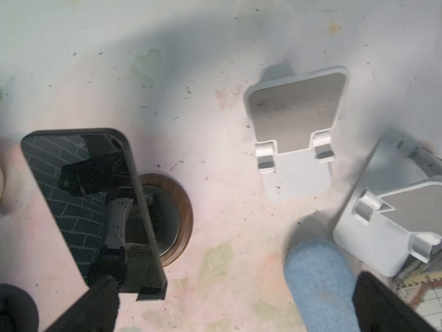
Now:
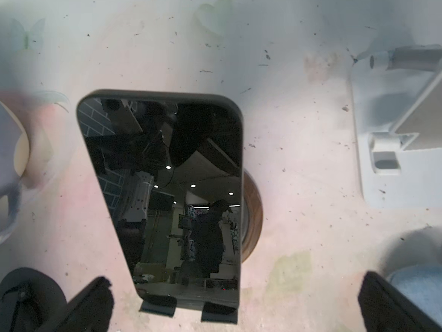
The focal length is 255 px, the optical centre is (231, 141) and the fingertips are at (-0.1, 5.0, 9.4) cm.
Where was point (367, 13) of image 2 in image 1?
[258, 53]
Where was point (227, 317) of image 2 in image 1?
[156, 295]
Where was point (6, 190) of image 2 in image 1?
out of view
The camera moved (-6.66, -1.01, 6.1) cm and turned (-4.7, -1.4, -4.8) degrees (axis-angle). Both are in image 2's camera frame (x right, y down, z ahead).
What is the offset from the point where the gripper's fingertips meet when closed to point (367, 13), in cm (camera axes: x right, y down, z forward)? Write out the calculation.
Same point in image 1: (258, 53)
Lens distortion: small
With the camera's turn undone = (258, 53) rotated by (4.7, 1.4, 4.8) degrees = (274, 32)
Shift in x = 274 - 367 = -93 px
Pixels from centre = 274 - 231 = 43 px
Depth = (focal length * move right - pixels from centre * move ahead) / shift = (255 * (-6.66) - 43 * 6.1) / (-93) = (-1698.3 - 262.3) / (-93) = -1960.6 / (-93) = 21.1 cm
Right of the camera ~ 11.2 cm
Down from the camera ~ -10.0 cm
From the fingertips = (right, down, depth) - fingertips = (11.2, -10.0, 21.1) - (-0.1, 5.0, 9.4) = (11.3, -15.0, 11.7) cm
If I closed now, would that point be between the fingertips? no
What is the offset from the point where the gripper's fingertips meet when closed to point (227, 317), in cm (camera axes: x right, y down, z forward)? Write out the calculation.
Same point in image 1: (156, 295)
Lens distortion: small
With the camera's turn undone = (156, 295) rotated by (4.7, 1.4, 4.8) degrees = (155, 261)
Shift in x = 155 - 227 = -72 px
Pixels from centre = 155 - 231 = -76 px
Depth = (focal length * move right - pixels from centre * move ahead) / shift = (255 * (-6.66) - (-76) * 6.1) / (-72) = (-1698.3 - (-463.6)) / (-72) = -1234.7 / (-72) = 17.1 cm
Right of the camera ~ -0.3 cm
Down from the camera ~ 10.9 cm
From the fingertips = (right, down, depth) - fingertips = (-0.3, 10.9, 17.1) - (-0.1, 5.0, 9.4) = (-0.2, 5.9, 7.7) cm
If I closed now, would that point be between the fingertips? no
